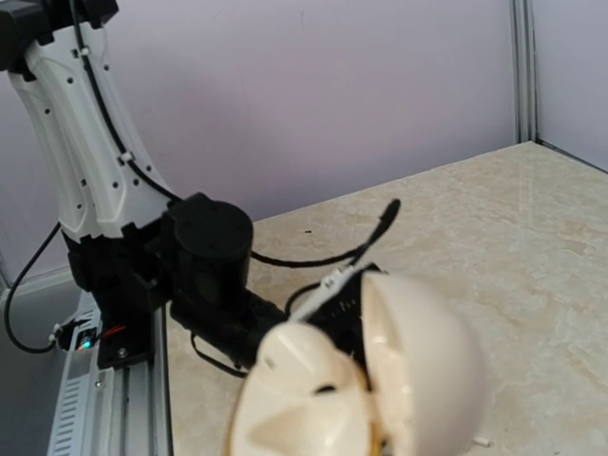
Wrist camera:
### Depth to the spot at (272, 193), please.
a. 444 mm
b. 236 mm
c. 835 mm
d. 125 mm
c.

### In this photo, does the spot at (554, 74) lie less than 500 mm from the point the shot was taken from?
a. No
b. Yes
a.

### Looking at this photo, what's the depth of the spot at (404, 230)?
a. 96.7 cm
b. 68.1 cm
b.

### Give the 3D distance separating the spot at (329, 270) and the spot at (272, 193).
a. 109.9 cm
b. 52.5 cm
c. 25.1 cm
c.

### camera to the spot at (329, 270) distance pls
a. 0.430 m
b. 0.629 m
b.

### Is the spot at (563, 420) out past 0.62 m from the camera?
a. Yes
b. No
b.

